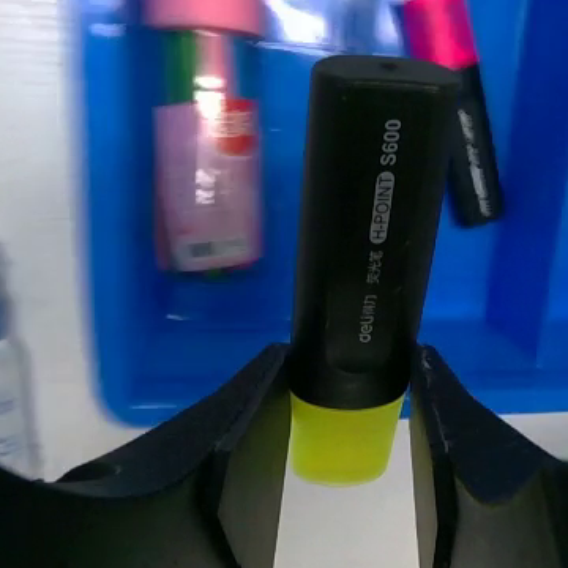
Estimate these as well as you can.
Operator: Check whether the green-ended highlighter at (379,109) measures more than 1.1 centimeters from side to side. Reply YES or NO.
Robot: YES.
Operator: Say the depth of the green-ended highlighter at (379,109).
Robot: About 10.1 centimeters.
